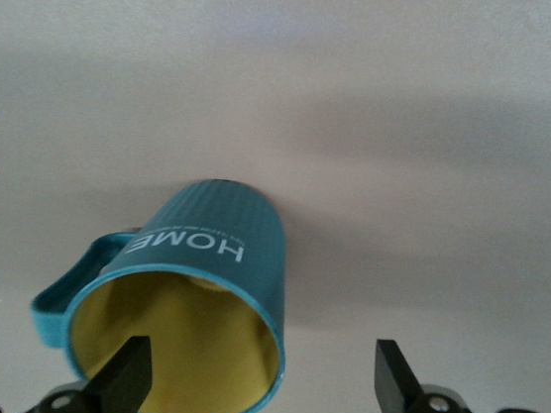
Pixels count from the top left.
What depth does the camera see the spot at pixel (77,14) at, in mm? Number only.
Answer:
190
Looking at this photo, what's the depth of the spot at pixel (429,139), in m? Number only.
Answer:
0.20
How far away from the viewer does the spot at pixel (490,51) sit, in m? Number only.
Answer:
0.18
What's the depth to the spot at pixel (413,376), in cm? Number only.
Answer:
12
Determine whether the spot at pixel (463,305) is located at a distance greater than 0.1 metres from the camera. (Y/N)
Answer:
Y.
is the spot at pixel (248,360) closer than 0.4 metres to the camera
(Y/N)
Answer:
Y.
